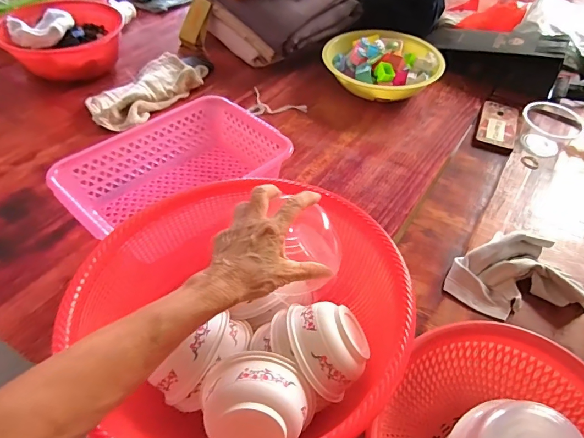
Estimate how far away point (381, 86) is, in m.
0.83
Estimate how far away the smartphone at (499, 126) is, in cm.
83.4
